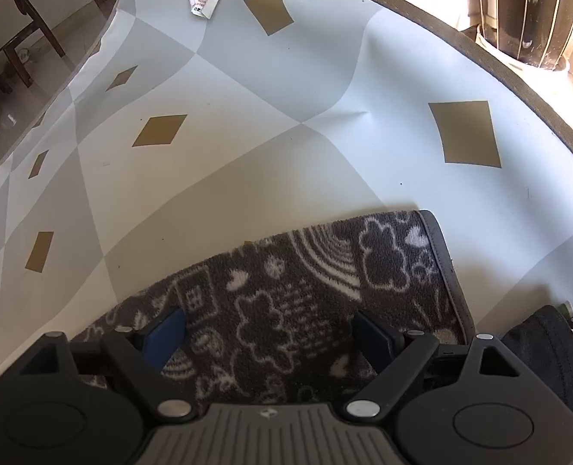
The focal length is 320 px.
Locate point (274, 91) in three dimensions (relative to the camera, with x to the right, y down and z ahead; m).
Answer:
(-0.009, -0.120, 0.255)

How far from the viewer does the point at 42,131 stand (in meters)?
0.408

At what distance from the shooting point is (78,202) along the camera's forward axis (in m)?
0.245

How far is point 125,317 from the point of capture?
6.22 inches

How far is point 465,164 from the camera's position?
18.3 cm

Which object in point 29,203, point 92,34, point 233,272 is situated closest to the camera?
point 233,272

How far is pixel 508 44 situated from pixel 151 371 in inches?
33.21

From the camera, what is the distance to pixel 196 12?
26.9 centimetres

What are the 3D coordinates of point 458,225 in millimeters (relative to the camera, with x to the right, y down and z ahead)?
(109, -5, 184)

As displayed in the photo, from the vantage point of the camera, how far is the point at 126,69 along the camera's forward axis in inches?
14.48

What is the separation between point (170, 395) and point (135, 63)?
1.457ft

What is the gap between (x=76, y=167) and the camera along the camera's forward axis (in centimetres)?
27.8

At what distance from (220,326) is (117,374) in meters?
0.078

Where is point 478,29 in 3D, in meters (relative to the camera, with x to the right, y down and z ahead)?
(0.517, -0.538, 0.610)

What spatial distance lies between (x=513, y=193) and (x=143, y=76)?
0.394 meters

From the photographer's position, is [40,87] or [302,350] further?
[40,87]

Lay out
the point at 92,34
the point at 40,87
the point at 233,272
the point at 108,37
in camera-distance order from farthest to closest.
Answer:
the point at 92,34
the point at 40,87
the point at 108,37
the point at 233,272

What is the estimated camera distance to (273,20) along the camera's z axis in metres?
0.231

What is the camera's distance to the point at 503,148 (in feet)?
0.514

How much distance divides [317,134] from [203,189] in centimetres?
8.8

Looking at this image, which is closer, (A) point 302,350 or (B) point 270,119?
(A) point 302,350

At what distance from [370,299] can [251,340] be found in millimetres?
63
